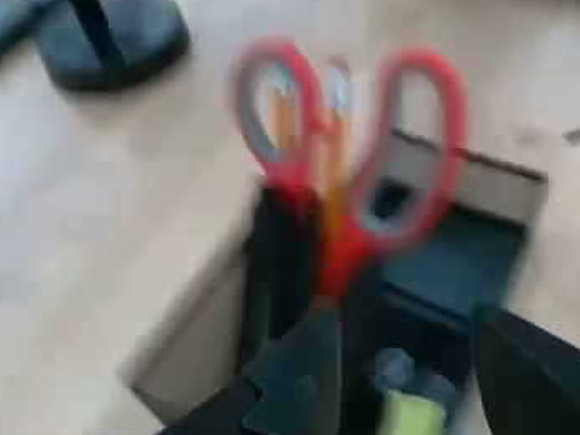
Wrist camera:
| the organizer at (449, 274) left/right of gripper | right |
| gripper advance needed to reach the organizer at (449, 274) | 20 cm |
